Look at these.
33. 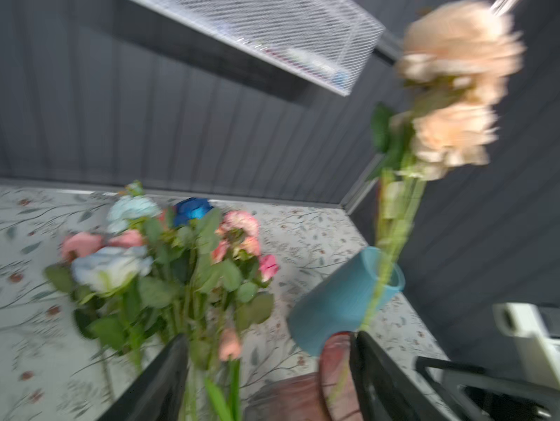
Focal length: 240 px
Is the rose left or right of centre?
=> Left.
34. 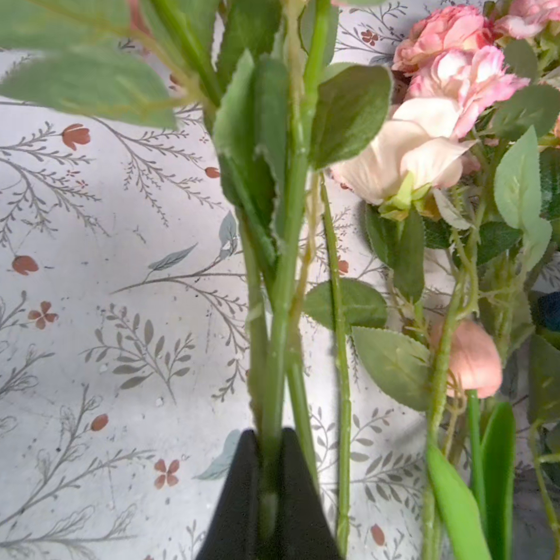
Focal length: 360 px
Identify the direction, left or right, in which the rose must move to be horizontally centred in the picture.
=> Left.
